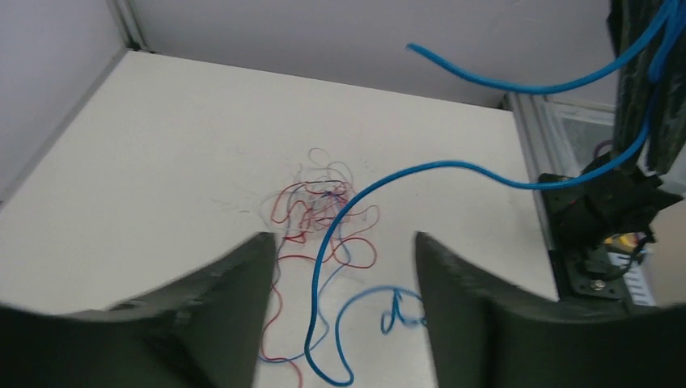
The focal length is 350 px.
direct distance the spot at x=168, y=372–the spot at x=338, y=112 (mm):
553
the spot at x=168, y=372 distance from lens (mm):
62
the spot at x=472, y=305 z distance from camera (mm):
80
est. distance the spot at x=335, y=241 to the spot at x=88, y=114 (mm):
429
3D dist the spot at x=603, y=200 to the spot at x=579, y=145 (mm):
261
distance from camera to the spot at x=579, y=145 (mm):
619
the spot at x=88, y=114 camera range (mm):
528
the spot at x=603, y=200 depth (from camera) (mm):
407
